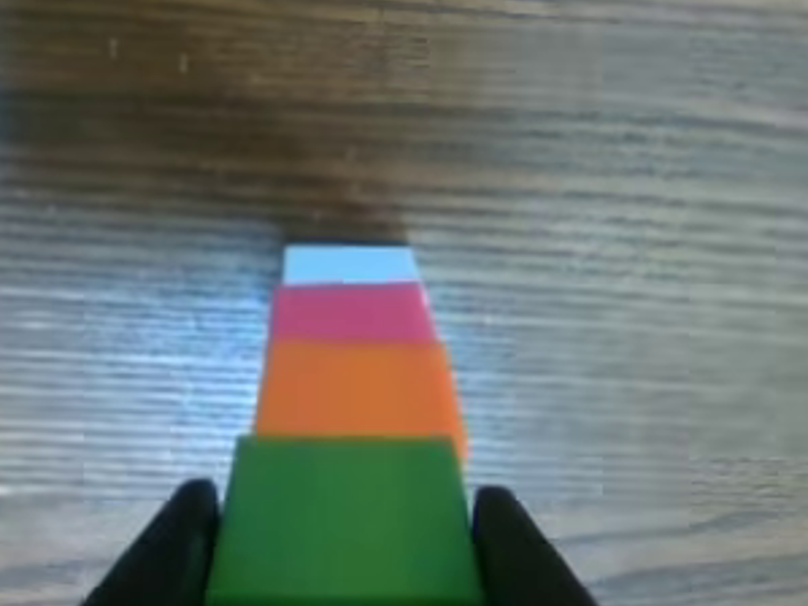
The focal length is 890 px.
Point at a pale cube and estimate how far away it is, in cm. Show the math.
Location: (349, 266)
Edges: (282, 263), (414, 263)
Size in pixels = 414 − 282 = 132 px
Real size ≈ 2.6 cm
Depth = focal length × real size / size in pixels = 890 × 2.6 / 132 = 17.5 cm
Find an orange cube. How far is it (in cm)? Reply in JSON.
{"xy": [363, 393], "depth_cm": 11.8}
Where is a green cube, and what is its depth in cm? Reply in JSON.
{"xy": [344, 553], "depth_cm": 8.7}
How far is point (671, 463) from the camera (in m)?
0.200
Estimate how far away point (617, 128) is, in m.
0.174
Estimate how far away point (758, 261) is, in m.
0.185
